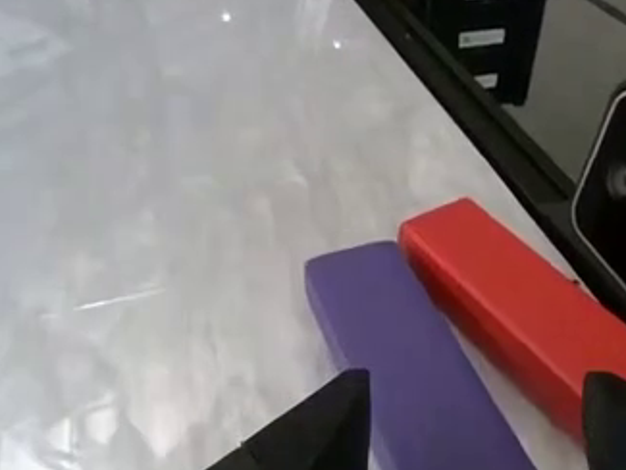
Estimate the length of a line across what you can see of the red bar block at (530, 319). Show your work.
Physical size ≈ 2.7 cm
Endpoints: (496, 362), (565, 277)
Apparent size = √((565 - 496)² + (362 - 277)²) = 109 px
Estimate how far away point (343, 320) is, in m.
0.14
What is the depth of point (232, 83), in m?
0.25
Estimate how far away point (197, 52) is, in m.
0.27
